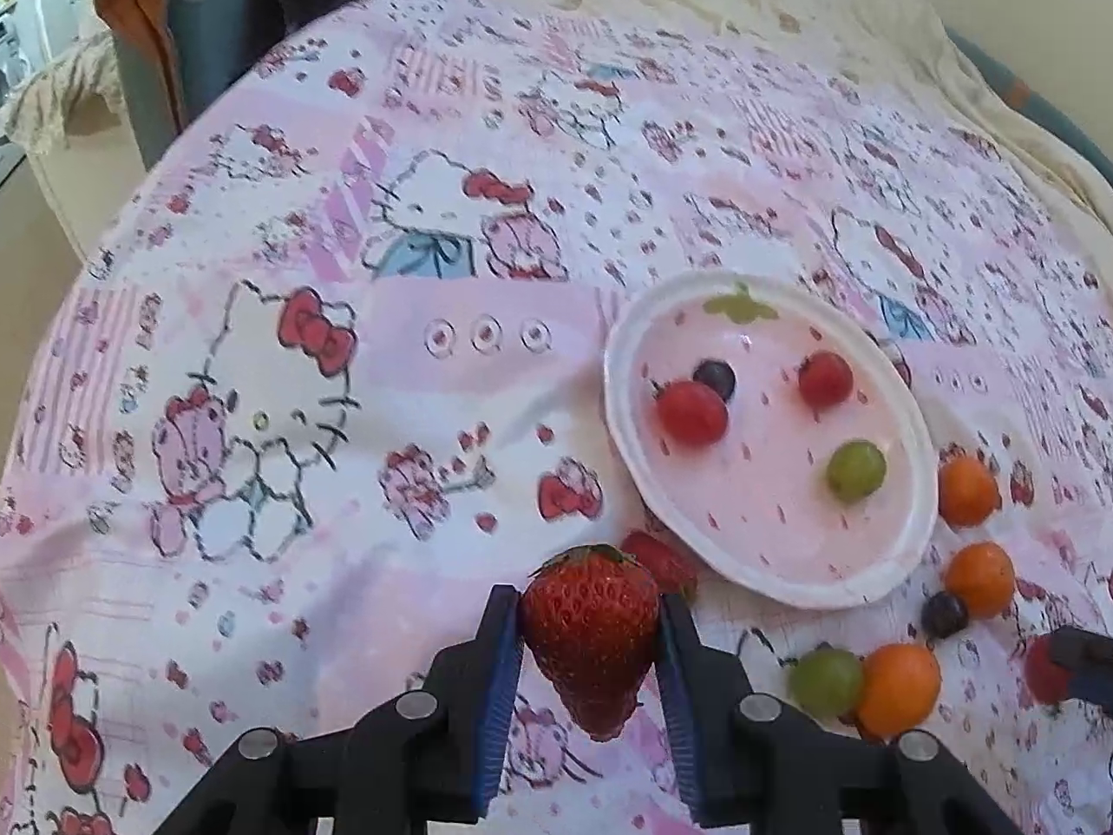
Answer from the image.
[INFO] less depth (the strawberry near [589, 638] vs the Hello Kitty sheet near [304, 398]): The strawberry
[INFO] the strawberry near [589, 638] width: 3.1 cm
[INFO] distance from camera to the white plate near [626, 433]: 22.8 cm
